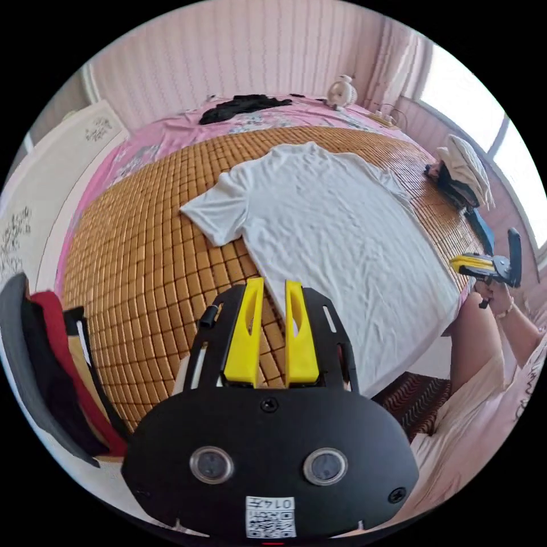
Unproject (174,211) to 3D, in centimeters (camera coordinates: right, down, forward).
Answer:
(-27.3, -18.2, 35.7)

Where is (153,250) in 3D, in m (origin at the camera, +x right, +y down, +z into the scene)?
(-0.300, -0.070, 0.320)

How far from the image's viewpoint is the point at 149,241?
0.326 meters

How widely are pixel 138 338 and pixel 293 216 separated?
1.433 feet

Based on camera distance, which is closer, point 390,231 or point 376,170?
point 390,231

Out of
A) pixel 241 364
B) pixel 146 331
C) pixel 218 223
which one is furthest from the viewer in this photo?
pixel 218 223

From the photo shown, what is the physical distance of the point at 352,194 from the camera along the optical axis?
39.1 cm

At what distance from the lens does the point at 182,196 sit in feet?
1.226

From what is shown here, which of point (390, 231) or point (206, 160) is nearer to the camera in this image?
point (390, 231)

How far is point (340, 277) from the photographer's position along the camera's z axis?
0.301 metres

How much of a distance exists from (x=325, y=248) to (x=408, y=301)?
229mm

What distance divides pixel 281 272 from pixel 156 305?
264mm

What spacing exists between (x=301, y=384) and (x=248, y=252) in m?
0.282

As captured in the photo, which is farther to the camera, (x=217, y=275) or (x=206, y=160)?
(x=206, y=160)

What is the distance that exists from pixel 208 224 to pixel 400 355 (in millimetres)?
507

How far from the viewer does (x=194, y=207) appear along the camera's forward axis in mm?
355

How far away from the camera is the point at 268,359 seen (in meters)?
0.252

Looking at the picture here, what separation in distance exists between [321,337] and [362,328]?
0.243 meters

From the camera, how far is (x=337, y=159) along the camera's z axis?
17.97 inches

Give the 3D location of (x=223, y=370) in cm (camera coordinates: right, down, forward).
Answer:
(-2.3, 3.9, 6.1)

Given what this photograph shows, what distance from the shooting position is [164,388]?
0.218 m

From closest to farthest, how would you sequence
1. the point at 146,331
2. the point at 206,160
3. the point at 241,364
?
the point at 241,364 → the point at 146,331 → the point at 206,160

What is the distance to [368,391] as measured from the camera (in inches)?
8.92
